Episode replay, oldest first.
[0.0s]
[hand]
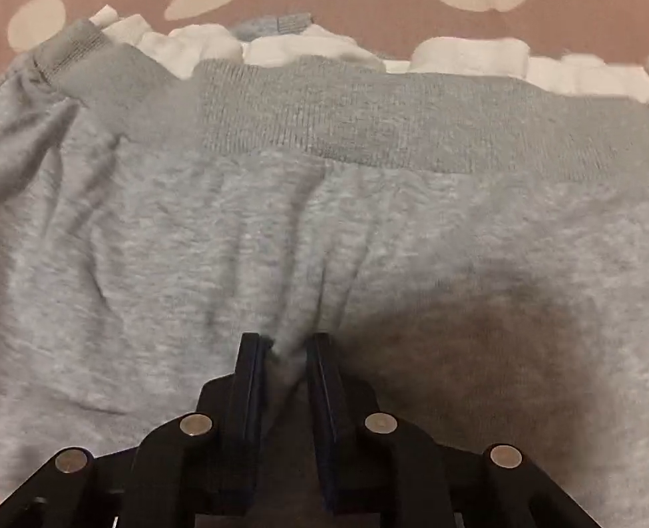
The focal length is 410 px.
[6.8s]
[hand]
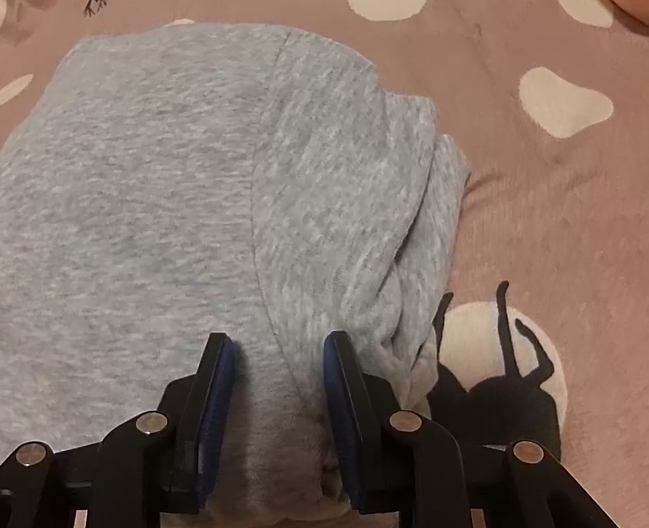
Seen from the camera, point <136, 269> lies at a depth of 5.2 inches.
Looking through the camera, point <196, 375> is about 3.7 inches away.
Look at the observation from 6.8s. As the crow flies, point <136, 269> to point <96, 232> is 1.0 inches.
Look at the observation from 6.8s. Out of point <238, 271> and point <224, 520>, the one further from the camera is point <238, 271>.
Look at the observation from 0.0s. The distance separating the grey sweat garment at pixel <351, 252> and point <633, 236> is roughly 3.8 inches.
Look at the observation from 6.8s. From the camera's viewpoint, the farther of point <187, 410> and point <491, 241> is point <491, 241>.
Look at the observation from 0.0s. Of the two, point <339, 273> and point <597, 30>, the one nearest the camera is point <339, 273>.
